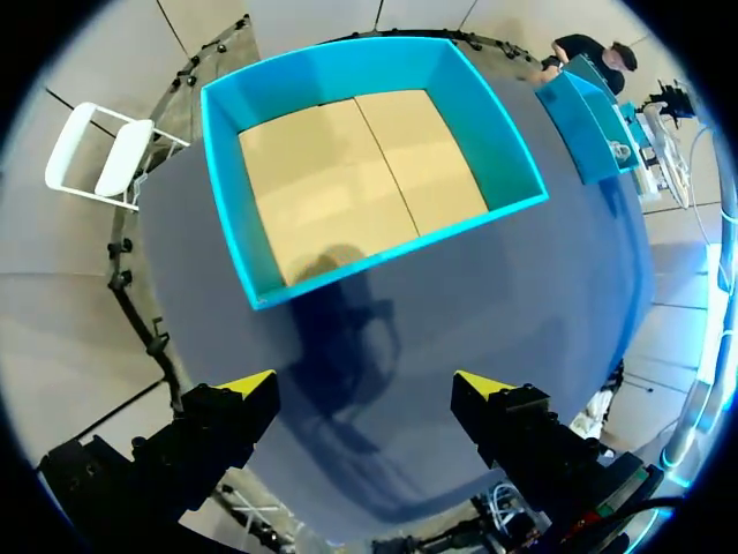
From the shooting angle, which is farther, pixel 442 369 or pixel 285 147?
pixel 442 369

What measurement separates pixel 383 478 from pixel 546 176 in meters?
0.735

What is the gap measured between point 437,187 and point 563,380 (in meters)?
0.552

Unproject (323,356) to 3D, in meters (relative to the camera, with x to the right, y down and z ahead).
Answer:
(-0.065, 0.110, 0.351)

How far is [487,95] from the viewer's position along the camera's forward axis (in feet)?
0.787

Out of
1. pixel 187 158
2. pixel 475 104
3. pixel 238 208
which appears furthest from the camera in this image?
pixel 187 158

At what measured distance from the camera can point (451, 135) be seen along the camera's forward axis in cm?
36.5

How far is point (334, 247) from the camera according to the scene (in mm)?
345

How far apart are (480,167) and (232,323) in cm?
47.2

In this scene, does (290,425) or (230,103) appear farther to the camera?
(290,425)

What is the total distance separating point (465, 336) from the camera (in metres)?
0.380

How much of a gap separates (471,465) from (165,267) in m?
0.727

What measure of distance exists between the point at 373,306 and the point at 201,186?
0.349 m

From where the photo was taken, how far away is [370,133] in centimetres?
34.6

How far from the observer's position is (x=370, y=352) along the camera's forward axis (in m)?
0.360

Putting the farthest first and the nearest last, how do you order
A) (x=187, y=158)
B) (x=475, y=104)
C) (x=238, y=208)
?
(x=187, y=158) → (x=475, y=104) → (x=238, y=208)

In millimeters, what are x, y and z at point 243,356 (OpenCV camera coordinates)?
(-191, 114, 334)

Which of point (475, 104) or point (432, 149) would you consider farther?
point (432, 149)

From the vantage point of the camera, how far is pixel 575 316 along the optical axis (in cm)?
42.5

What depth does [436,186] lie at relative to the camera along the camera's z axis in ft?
1.191

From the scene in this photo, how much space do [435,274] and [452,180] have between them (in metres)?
0.162

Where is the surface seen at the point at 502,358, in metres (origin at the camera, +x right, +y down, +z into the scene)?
(0.254, 0.142, 0.393)

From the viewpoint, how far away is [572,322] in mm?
423
